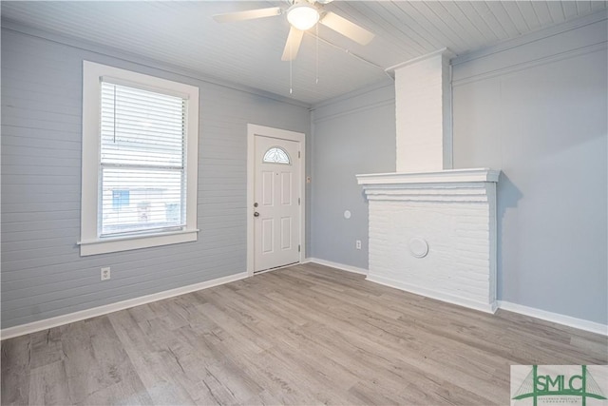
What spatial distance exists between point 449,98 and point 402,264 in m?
2.02

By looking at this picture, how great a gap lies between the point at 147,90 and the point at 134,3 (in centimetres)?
106

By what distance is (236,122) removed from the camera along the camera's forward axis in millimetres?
3920

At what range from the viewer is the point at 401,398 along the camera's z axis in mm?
1700

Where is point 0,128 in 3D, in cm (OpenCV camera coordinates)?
(-253, -62, 238)

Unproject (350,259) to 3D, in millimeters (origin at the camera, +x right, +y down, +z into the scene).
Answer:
(711, 865, 4414)

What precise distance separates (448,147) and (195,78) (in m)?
3.13

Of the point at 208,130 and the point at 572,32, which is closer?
the point at 572,32

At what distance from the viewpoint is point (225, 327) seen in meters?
2.59

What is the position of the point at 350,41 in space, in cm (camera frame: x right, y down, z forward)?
(46, -161, 286)

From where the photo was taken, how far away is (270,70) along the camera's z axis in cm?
349

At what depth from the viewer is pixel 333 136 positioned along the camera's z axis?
4625mm

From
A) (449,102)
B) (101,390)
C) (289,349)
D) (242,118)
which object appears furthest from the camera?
(242,118)

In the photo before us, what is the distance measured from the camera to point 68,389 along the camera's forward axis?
5.90 feet

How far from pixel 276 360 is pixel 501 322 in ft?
6.80

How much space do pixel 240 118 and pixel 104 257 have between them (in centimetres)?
233

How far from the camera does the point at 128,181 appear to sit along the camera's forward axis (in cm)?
306

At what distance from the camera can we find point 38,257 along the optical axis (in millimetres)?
2564

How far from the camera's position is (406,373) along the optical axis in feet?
6.35

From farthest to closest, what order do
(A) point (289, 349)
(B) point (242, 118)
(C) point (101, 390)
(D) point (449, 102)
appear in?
(B) point (242, 118), (D) point (449, 102), (A) point (289, 349), (C) point (101, 390)

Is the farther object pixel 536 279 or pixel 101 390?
pixel 536 279

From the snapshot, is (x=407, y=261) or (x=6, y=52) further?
(x=407, y=261)

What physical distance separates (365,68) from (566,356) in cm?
333
